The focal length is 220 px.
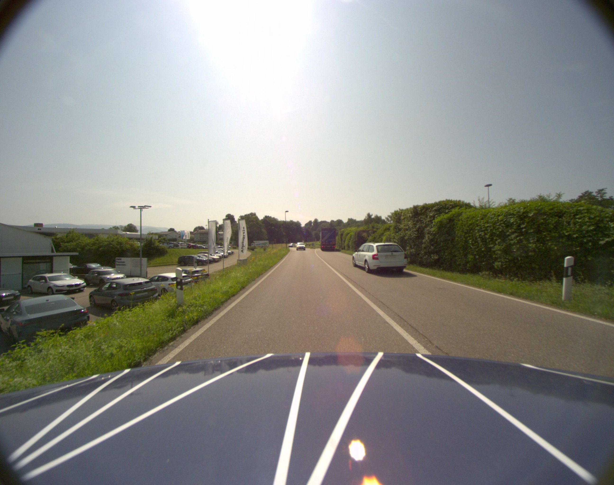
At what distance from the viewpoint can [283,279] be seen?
33.4ft

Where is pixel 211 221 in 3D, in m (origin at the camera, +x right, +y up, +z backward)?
(-10.07, 2.39, -22.38)

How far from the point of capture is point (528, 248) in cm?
648

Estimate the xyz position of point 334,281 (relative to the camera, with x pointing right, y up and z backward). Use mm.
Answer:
(1112, -1542, -8992)

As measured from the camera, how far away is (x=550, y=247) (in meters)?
6.05

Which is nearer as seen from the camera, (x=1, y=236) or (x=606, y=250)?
(x=606, y=250)

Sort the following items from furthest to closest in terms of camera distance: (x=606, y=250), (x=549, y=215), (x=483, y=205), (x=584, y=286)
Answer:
1. (x=483, y=205)
2. (x=549, y=215)
3. (x=584, y=286)
4. (x=606, y=250)

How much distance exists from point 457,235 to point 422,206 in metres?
3.22

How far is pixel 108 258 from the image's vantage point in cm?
3505

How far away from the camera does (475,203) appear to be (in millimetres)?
9574

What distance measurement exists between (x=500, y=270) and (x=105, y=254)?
158 ft

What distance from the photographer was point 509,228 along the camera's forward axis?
7.14 meters

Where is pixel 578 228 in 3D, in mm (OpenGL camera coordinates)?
(7175, 443, -5725)

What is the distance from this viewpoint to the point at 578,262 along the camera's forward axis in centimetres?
559

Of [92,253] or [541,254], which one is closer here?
[541,254]

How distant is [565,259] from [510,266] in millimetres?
1287

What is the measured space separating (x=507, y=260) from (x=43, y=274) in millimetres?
31806

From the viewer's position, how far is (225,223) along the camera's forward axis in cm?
2232

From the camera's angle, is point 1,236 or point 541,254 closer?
point 541,254

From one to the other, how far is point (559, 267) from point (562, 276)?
25 centimetres

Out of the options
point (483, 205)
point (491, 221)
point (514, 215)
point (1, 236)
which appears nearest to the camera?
point (514, 215)

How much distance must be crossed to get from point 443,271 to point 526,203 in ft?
13.0

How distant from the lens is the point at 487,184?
54187 mm
